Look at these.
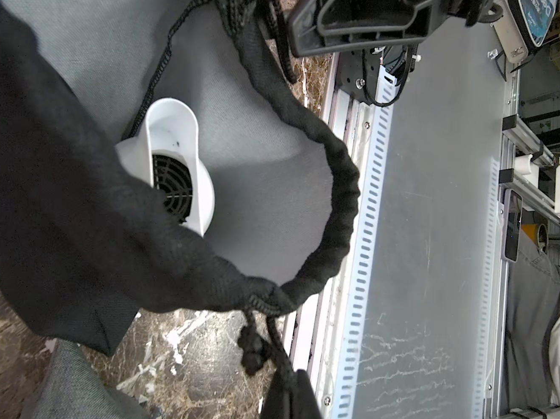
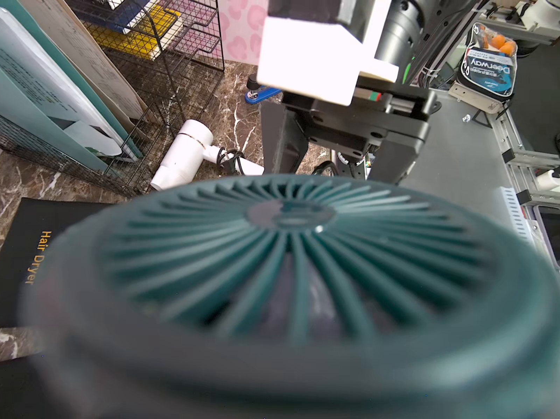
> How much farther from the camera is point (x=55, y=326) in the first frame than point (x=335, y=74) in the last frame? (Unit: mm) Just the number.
118
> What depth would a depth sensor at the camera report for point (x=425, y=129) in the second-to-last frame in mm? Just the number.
494
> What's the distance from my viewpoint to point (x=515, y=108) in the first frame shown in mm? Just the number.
696
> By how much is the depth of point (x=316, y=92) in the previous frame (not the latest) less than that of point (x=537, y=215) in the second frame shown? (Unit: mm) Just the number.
212
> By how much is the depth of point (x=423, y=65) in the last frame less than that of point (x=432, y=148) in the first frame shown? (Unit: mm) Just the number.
115
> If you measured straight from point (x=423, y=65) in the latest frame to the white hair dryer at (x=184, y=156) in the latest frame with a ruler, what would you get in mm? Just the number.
456
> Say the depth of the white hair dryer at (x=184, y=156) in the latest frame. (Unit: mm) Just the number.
470
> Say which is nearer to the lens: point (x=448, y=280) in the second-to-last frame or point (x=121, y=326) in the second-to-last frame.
point (x=121, y=326) in the second-to-last frame
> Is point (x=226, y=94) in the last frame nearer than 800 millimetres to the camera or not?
yep
